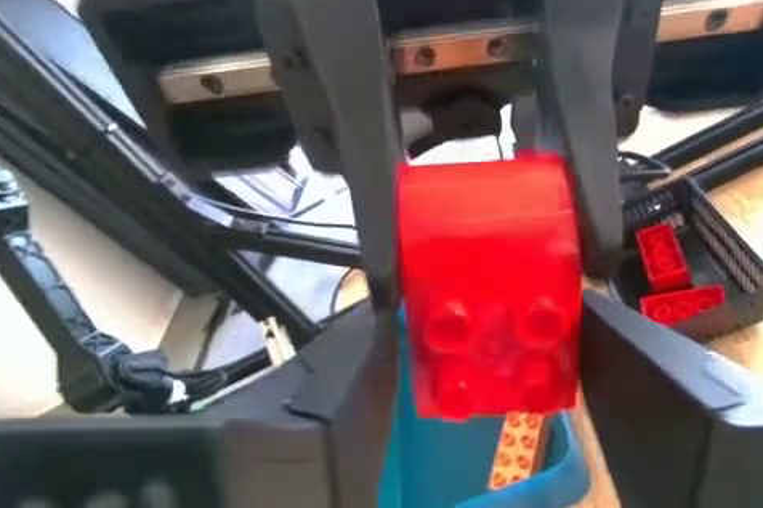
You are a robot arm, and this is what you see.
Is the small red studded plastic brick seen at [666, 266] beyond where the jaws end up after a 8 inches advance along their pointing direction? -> Yep
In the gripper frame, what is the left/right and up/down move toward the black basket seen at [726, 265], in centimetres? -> Aligning the claw with the black basket seen at [726, 265] in gripper coordinates takes 23.5 centimetres to the right and 13.7 centimetres down.
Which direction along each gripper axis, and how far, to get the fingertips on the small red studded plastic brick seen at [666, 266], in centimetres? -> It's 19.2 centimetres to the right, 14.8 centimetres down and 32.6 centimetres forward.
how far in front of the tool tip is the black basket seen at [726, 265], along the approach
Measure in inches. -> Roughly 12.1 inches.
